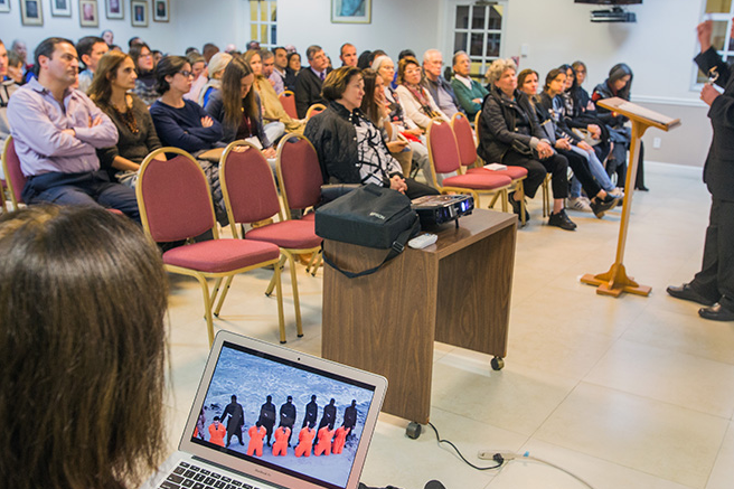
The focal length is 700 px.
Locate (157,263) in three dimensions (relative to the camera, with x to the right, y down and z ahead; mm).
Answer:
(-228, 21, 763)

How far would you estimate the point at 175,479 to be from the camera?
4.48ft

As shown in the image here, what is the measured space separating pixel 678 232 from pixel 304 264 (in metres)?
3.04

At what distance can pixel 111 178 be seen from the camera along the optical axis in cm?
388

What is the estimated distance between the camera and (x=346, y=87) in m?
3.85

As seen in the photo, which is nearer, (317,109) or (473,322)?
(473,322)

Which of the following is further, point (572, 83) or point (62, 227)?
point (572, 83)

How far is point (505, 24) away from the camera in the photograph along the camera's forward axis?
923cm

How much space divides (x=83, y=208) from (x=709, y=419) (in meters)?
2.58

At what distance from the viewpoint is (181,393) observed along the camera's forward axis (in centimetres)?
273

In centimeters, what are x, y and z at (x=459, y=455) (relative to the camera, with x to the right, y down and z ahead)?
(31, 71, 235)

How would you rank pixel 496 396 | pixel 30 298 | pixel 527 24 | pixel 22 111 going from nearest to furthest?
1. pixel 30 298
2. pixel 496 396
3. pixel 22 111
4. pixel 527 24

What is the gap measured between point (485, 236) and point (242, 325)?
1.38 meters

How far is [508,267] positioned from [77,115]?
7.58ft

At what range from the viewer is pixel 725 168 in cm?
348

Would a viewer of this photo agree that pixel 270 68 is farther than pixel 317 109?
Yes

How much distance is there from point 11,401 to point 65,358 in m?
0.06

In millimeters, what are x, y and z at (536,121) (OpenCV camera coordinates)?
(1417, -1029, 5763)

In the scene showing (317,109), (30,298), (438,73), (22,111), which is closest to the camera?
(30,298)

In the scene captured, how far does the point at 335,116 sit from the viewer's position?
12.6 ft

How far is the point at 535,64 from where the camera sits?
905 cm

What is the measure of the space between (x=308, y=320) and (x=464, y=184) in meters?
1.93

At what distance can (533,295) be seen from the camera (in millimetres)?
3931
